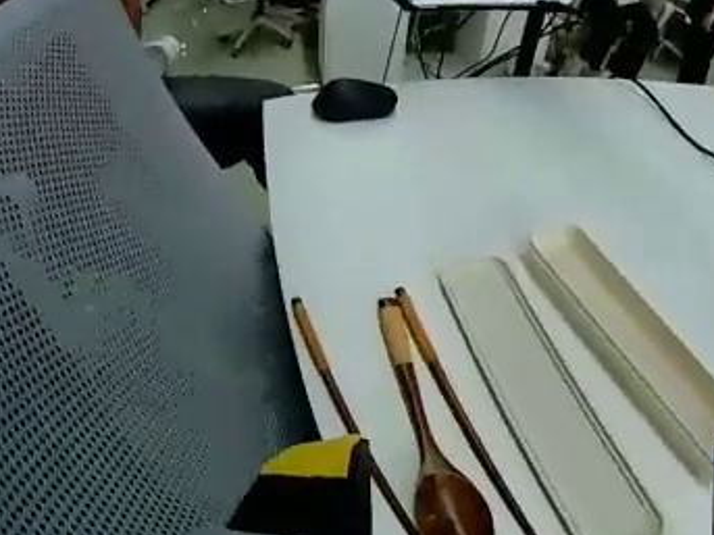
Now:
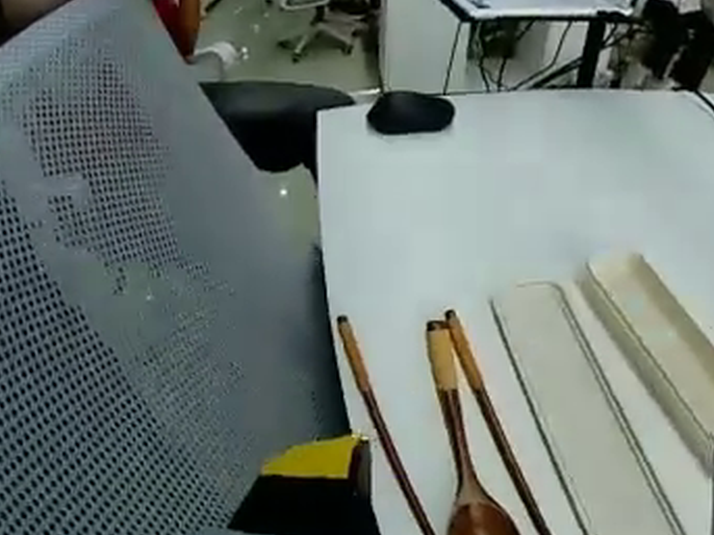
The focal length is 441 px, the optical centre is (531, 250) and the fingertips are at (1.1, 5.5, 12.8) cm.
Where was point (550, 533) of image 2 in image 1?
[515, 500]
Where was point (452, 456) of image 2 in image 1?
[412, 429]
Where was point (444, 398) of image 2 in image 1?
[400, 373]
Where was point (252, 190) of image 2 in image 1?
[206, 178]
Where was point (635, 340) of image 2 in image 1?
[583, 312]
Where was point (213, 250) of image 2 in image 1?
[168, 240]
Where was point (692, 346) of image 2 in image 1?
[637, 316]
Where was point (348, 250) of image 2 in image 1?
[299, 232]
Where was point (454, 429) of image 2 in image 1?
[412, 403]
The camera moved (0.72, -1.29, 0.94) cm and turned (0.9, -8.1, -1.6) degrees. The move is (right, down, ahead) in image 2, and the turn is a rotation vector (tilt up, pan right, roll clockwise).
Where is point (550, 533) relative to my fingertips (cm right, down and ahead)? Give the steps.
Match in image 1: (515, 500)
Lens distortion: too large to triangulate
Depth ~ 21.2 cm
Right of the camera ~ 1.1 cm
Down from the camera ~ 16.1 cm
From the fingertips = (right, down, depth) - fingertips = (1.1, 16.1, 21.2) - (1.1, 5.5, 12.8) = (0.0, 10.6, 8.4) cm
If I closed now, would that point be between the fingertips? no
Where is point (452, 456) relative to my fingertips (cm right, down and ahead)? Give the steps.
Match in image 1: (412, 429)
Lens distortion: too large to triangulate
Depth ~ 23.8 cm
Right of the camera ~ -4.7 cm
Down from the camera ~ 12.3 cm
From the fingertips = (right, down, depth) - fingertips = (-4.7, 12.3, 23.8) - (1.1, 5.5, 12.8) = (-5.8, 6.8, 11.0) cm
If I closed now, would that point be between the fingertips? no
